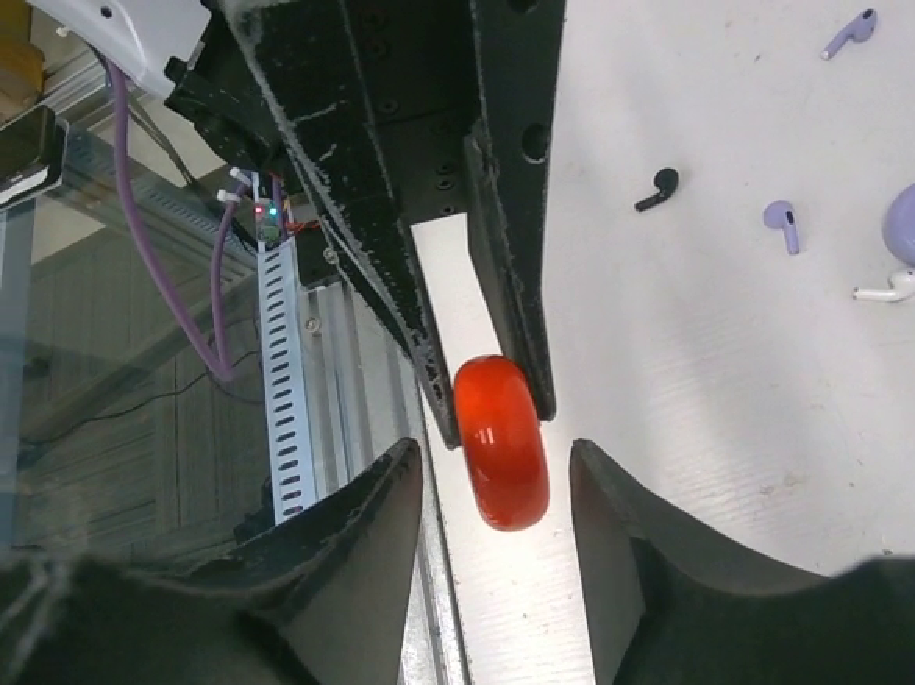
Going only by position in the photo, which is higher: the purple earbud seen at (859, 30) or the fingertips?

the purple earbud seen at (859, 30)

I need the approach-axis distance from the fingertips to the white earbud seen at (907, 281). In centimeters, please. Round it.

16 centimeters

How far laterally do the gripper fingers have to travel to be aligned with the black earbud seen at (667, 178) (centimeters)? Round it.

right: 10 centimeters

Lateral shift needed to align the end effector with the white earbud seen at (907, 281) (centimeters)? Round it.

right: 21 centimeters

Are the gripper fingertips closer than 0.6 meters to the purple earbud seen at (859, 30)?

yes

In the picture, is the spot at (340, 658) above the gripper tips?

no

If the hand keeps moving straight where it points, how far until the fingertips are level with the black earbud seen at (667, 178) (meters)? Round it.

0.25 meters

